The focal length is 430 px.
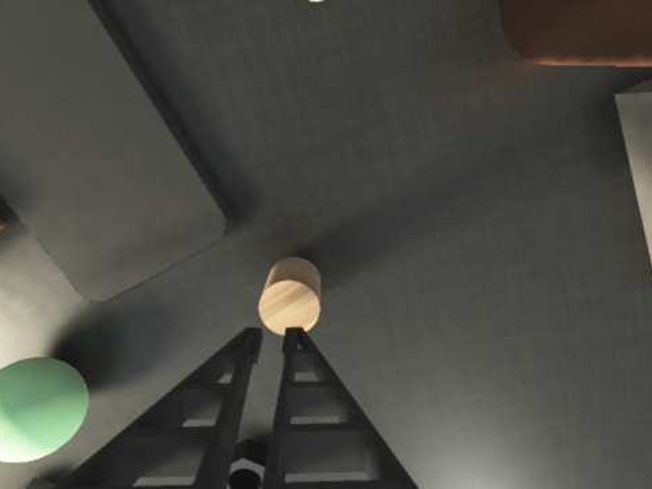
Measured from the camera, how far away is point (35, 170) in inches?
6.91

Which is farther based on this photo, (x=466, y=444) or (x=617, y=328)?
(x=466, y=444)

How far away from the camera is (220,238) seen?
0.18m

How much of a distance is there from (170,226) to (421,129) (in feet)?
0.37

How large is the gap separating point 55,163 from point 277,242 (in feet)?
0.31

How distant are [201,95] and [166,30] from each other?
0.03 m

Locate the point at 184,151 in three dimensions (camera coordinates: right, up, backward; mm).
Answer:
(-57, 37, -173)

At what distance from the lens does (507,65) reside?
170mm

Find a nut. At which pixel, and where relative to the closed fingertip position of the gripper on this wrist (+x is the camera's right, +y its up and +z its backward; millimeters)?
(251,459), offset (-17, -73, -50)

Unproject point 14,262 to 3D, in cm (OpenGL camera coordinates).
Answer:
(-13.9, -0.8, -19.6)

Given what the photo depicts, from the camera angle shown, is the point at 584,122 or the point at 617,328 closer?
the point at 584,122

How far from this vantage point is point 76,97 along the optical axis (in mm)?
167

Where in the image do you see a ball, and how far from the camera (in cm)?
(27, 409), 17.5 cm

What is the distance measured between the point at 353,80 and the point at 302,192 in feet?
0.17

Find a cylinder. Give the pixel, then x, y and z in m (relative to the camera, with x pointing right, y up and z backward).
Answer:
[291, 295], at (-0.014, -0.020, -0.169)

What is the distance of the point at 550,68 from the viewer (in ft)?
0.56

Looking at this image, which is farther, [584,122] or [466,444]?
[466,444]

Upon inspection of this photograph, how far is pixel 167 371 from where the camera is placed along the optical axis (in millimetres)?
212

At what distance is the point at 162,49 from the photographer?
0.557 feet

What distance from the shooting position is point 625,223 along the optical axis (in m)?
0.19
